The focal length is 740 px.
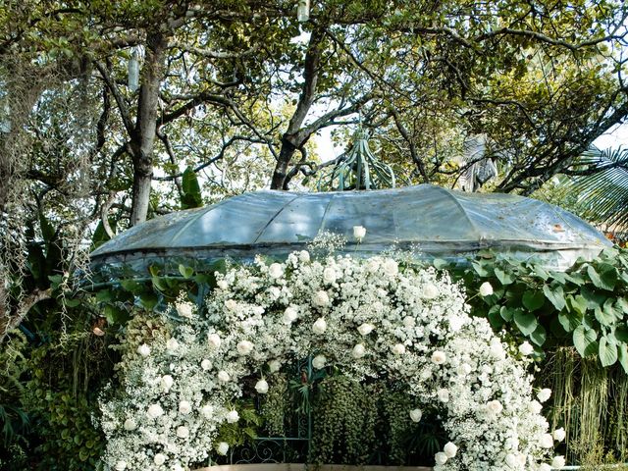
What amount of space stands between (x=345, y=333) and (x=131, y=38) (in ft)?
14.8

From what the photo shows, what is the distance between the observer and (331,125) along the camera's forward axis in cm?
1116

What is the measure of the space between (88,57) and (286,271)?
303 centimetres

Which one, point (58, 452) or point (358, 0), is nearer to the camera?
point (58, 452)

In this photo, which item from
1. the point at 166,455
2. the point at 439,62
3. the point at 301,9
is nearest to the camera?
the point at 166,455

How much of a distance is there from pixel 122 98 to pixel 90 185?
2605 mm

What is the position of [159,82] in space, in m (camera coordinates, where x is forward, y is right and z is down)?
(8.12, -1.70, -1.68)

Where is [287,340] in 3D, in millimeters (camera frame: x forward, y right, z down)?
(4574, -161, 654)

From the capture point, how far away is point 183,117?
518 inches

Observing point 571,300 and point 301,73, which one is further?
point 301,73

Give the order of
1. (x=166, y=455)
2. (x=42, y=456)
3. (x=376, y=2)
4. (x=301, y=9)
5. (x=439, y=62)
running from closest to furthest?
1. (x=166, y=455)
2. (x=301, y=9)
3. (x=42, y=456)
4. (x=376, y=2)
5. (x=439, y=62)

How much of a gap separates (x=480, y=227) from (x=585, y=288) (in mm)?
795

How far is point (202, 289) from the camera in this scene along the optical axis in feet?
17.3

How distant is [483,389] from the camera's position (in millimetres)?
4211

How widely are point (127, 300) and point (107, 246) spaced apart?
0.63 meters

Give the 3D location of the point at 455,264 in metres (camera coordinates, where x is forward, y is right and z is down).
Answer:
(4.89, 0.94, 0.19)

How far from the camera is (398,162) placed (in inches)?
490

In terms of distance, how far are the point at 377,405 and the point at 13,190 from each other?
3450mm

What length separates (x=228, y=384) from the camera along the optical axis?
4.74 meters

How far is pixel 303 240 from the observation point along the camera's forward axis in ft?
16.4

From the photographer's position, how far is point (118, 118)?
32.1 feet

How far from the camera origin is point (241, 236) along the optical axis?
205 inches

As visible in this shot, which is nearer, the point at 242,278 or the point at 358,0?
the point at 242,278
